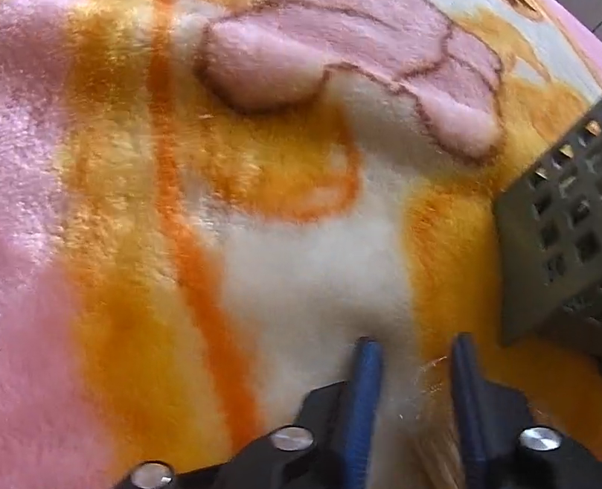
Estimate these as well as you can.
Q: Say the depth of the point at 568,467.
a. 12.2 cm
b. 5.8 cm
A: b
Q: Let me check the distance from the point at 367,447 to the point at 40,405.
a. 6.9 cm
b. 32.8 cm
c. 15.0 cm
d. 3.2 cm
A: a
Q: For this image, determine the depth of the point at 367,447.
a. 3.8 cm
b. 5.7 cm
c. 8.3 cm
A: c
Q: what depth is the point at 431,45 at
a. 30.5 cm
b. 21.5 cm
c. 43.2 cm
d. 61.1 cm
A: b
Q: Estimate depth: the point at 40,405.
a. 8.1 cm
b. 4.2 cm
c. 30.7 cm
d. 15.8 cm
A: a
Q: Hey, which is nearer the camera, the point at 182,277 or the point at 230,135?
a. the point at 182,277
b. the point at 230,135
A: a
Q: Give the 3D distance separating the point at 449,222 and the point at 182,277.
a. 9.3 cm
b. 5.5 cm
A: a
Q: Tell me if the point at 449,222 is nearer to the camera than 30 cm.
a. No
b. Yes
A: b
